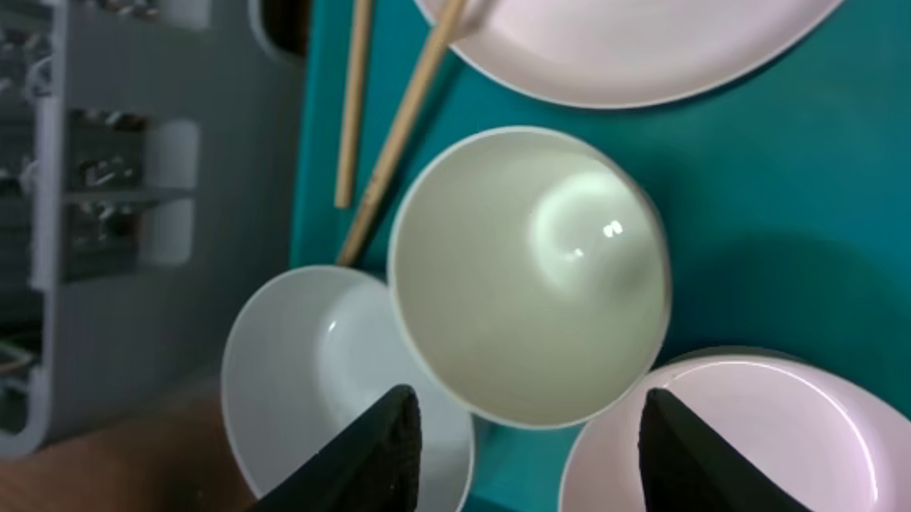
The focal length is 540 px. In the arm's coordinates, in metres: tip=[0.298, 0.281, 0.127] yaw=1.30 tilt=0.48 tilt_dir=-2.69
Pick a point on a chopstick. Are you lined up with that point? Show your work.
Chopstick: pixel (437, 42)
Going straight down, the gripper lands at: (628, 291)
Offset right in the image ~ -0.071 m
Offset up in the image ~ 0.092 m
Image right, in the arm's axes = (cos(yaw), sin(yaw)) = (cos(1.30), sin(1.30)) = (0.267, 0.964)
Image up, in the arm's axes = (-sin(yaw), cos(yaw)) = (-0.964, 0.267)
Move = offset right * image right + offset up * image up = -0.071 * (0.267, 0.964) + 0.092 * (-0.964, 0.267) = (-0.108, -0.044) m
Target = tip + move = (0.298, 0.281) + (-0.108, -0.044) = (0.190, 0.237) m
Length of the move = sqrt((-0.108)**2 + (-0.044)**2) = 0.117 m
Lined up (within 0.02 m)? 0.117 >= 0.02, so no
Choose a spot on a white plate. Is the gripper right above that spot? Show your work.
White plate: pixel (629, 10)
Going straight down, the gripper lands at: (628, 291)
Offset right in the image ~ -0.003 m
Offset up in the image ~ 0.104 m
Image right, in the arm's axes = (cos(yaw), sin(yaw)) = (cos(1.30), sin(1.30)) = (0.267, 0.964)
Image up, in the arm's axes = (-sin(yaw), cos(yaw)) = (-0.964, 0.267)
Move = offset right * image right + offset up * image up = -0.003 * (0.267, 0.964) + 0.104 * (-0.964, 0.267) = (-0.101, 0.025) m
Target = tip + move = (0.298, 0.281) + (-0.101, 0.025) = (0.197, 0.306) m
Length of the move = sqrt((-0.101)**2 + 0.025**2) = 0.104 m
Lined up (within 0.02 m)? 0.104 >= 0.02, so no
